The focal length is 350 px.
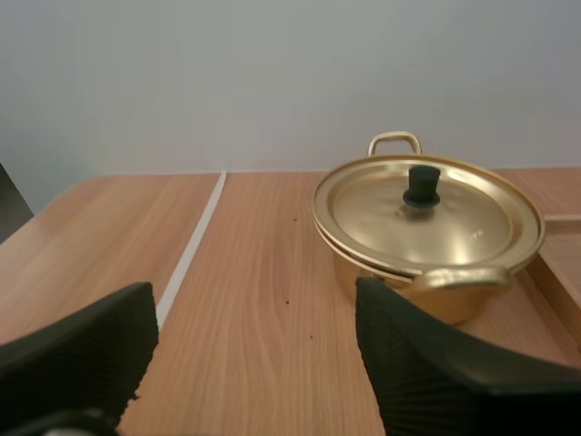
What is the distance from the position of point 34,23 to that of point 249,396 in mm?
474

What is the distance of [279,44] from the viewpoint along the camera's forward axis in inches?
15.97

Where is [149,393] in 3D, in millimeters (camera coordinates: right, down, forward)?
(-99, 119, 235)

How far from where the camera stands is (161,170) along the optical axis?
1.678 ft

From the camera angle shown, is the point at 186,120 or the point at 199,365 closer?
the point at 199,365

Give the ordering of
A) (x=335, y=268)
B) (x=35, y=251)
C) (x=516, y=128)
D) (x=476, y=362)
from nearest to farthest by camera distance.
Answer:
1. (x=476, y=362)
2. (x=335, y=268)
3. (x=35, y=251)
4. (x=516, y=128)

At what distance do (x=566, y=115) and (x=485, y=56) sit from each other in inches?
5.26

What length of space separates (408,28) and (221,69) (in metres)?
0.22

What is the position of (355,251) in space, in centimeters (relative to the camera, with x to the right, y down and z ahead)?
(3.8, 2.3, 23.3)

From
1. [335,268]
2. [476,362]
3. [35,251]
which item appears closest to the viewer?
[476,362]

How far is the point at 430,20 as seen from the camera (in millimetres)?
381

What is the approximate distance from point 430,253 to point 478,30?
0.969 ft

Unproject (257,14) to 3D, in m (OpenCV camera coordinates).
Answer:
(-0.044, -0.225, 0.390)

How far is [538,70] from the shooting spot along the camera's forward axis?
402 millimetres

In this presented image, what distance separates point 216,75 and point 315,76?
0.397 ft

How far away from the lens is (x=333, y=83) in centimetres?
42.7

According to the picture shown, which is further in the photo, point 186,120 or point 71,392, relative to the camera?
point 186,120

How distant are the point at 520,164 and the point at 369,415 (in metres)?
0.41

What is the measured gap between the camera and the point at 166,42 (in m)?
0.41

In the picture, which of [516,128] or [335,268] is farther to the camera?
[516,128]

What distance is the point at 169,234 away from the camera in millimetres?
388

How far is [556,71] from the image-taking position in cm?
40.1

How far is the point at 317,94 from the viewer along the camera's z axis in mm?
436
